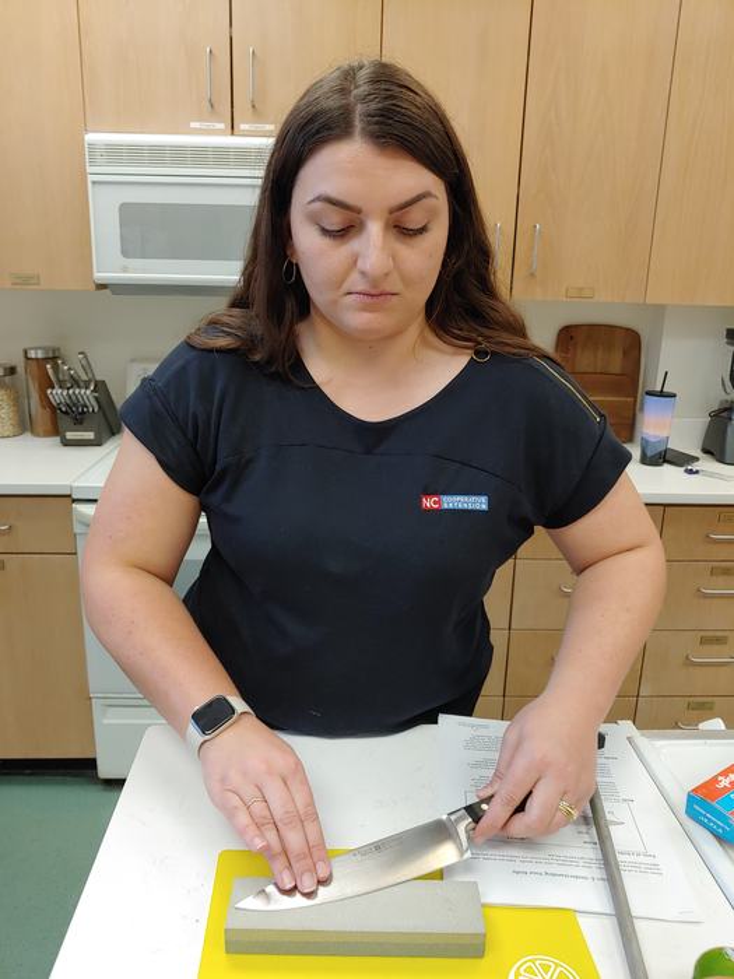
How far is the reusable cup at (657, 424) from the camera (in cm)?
208.9
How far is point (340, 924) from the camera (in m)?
0.564
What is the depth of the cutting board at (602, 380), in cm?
235.4
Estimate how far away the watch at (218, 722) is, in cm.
75.0
